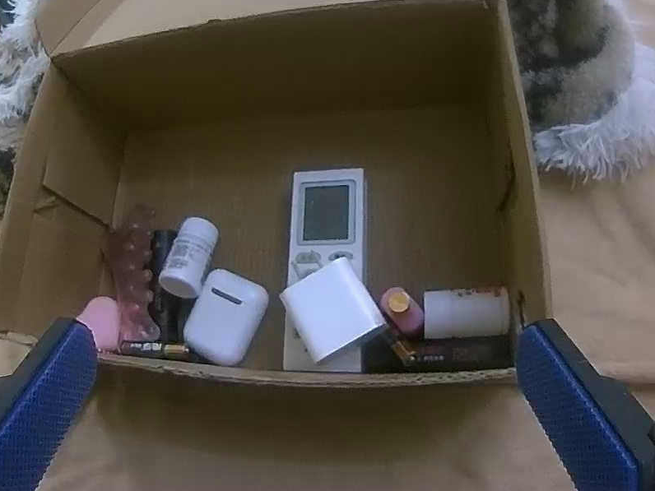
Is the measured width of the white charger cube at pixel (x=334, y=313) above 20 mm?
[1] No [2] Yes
[2] Yes
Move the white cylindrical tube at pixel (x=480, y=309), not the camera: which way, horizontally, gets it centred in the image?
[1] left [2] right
[1] left
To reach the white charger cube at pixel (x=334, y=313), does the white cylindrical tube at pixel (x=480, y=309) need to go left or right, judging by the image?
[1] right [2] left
[2] left
